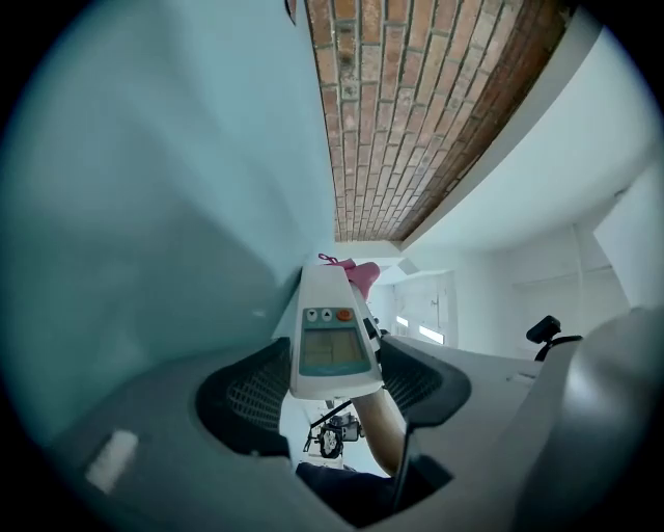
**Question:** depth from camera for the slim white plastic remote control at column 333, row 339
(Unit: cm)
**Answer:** about 9.4 cm

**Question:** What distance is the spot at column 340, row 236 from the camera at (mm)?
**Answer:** about 1496 mm

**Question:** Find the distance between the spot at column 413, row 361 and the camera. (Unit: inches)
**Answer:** about 2.3 in

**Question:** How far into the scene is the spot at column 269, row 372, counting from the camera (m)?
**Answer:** about 0.061 m

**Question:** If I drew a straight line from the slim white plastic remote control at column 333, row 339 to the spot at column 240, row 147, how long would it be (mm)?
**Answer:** about 144 mm

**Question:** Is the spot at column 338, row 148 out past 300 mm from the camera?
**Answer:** yes

